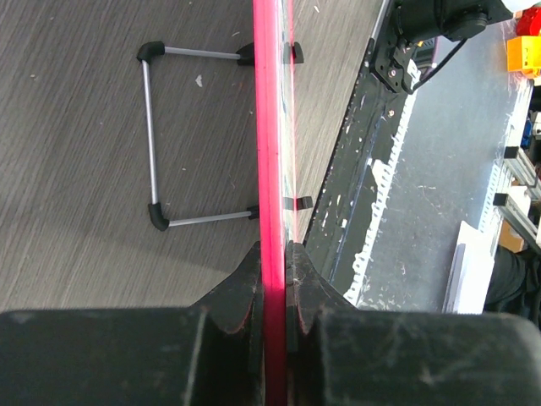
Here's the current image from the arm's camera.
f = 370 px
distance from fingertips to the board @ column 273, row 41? 8.4 cm.
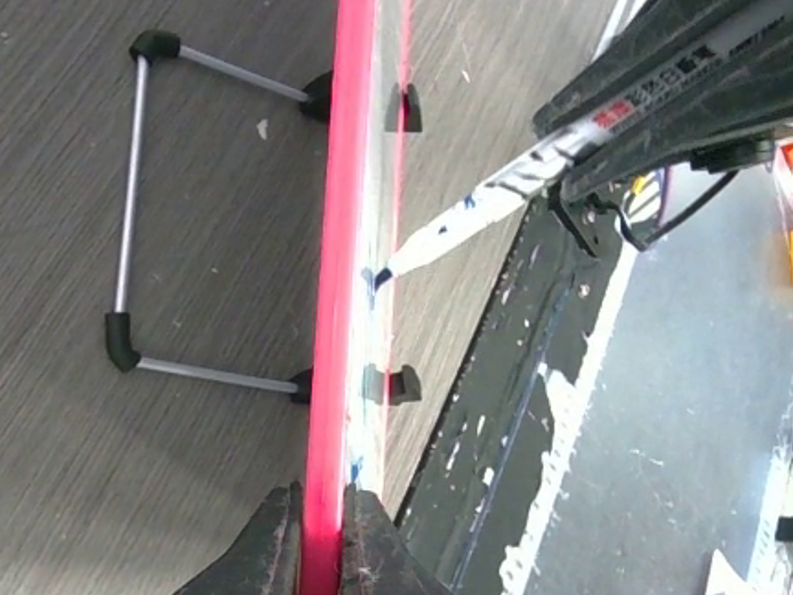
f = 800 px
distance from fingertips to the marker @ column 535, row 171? 10.3 cm.
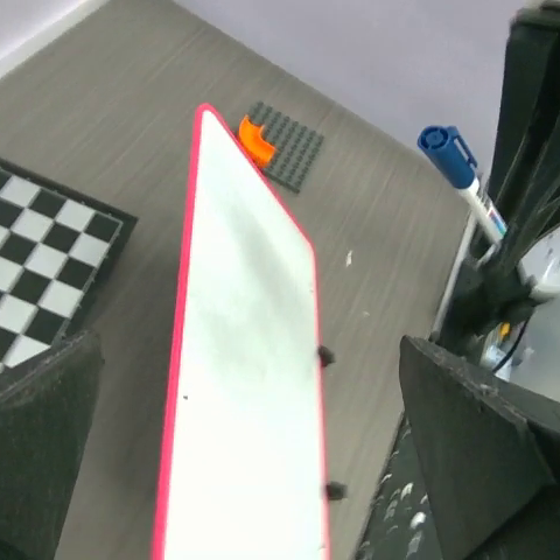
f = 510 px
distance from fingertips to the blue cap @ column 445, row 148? 11.2 cm.
